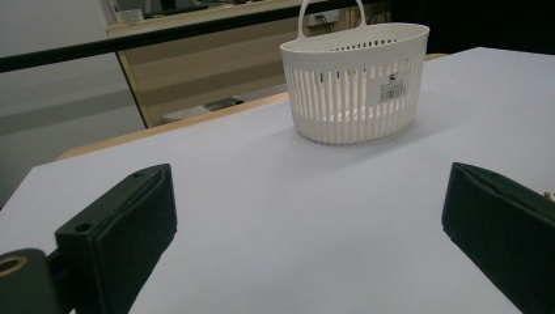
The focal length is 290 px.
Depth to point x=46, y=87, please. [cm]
113.9 centimeters
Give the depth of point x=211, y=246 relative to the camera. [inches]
8.2 inches
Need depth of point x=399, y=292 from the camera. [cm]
16.0 centimeters
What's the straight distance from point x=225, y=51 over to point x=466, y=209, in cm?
142.9 centimeters
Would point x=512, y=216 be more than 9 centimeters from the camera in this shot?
no
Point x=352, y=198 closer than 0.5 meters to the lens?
yes
